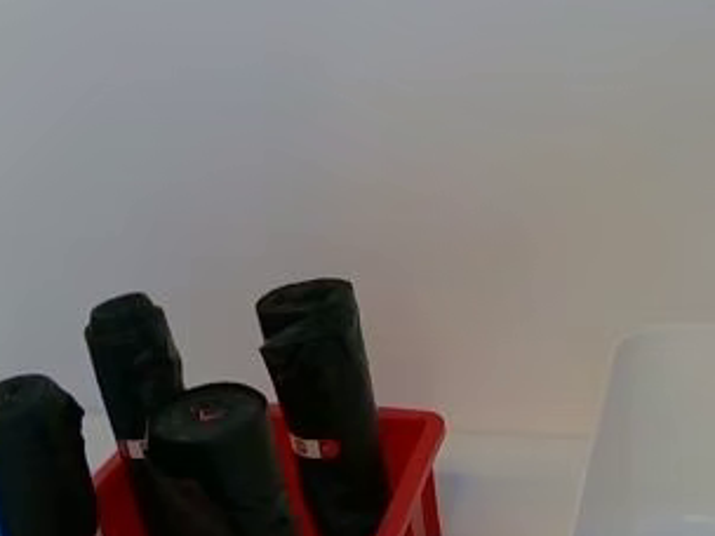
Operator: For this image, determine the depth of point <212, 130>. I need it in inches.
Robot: Roughly 23.4 in from the viewpoint.
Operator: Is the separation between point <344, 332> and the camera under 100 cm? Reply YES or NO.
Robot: YES
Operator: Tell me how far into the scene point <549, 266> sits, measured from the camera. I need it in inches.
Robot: It's 21.9 in away.
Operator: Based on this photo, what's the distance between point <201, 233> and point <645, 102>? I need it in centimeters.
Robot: roughly 29.5 cm
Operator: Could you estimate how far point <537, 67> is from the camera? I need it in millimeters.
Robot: The camera is 517 mm from point <537, 67>.
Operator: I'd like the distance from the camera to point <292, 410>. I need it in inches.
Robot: It's roughly 17.4 in from the lens.
